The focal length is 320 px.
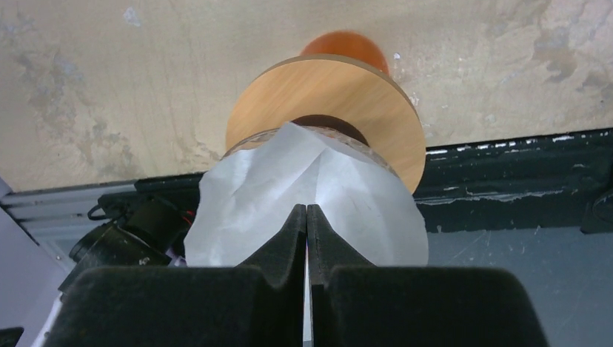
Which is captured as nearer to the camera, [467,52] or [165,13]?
[467,52]

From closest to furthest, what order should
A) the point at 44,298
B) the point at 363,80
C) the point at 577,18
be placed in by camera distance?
the point at 363,80
the point at 577,18
the point at 44,298

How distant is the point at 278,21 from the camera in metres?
0.288

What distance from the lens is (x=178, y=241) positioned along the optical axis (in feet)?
1.389

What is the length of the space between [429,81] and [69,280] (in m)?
0.390

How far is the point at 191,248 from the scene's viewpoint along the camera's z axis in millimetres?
153

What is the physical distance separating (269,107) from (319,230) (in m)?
0.097

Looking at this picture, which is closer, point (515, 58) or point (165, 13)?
point (515, 58)

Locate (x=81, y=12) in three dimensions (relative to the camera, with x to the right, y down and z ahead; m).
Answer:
(-0.219, -0.157, 0.314)

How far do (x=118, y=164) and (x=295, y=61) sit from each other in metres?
0.355

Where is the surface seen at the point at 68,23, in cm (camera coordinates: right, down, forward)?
(-23.9, -15.1, 32.3)

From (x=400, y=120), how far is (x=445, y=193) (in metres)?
0.214

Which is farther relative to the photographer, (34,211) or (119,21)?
(34,211)

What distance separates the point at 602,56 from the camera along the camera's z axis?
258 mm

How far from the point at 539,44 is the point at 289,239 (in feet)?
0.937

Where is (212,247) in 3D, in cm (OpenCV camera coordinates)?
(-4.4, 3.4, 14.9)

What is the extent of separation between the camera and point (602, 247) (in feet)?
1.153

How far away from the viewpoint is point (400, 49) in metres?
0.283

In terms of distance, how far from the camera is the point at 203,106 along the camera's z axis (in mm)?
351

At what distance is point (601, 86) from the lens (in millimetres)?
270

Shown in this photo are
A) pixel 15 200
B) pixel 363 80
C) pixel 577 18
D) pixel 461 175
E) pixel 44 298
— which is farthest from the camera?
pixel 44 298

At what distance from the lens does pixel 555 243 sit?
35.9 centimetres

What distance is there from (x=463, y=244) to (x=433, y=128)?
6.32 inches
